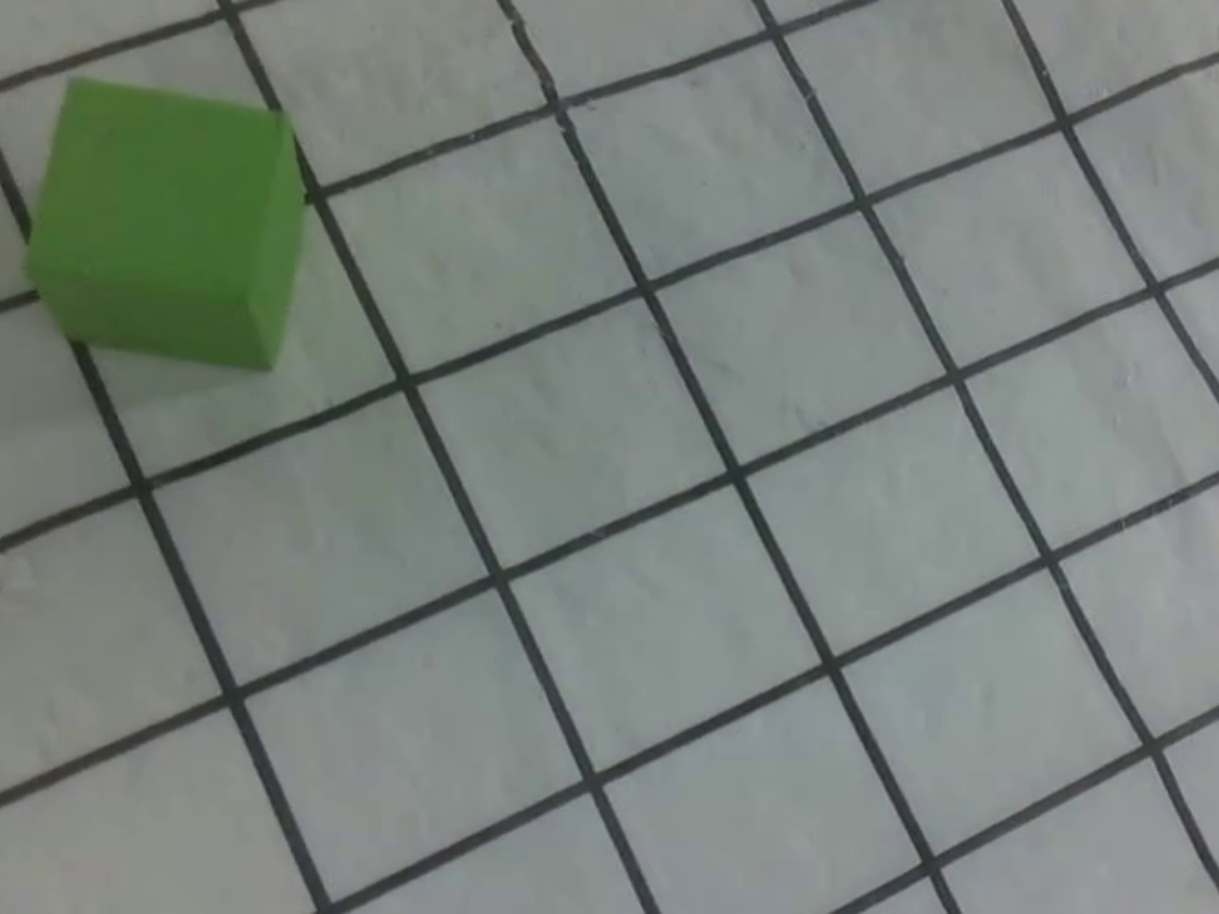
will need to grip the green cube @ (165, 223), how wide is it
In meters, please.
Maybe 0.041 m.

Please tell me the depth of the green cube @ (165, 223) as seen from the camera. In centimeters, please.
Roughly 26.3 cm.

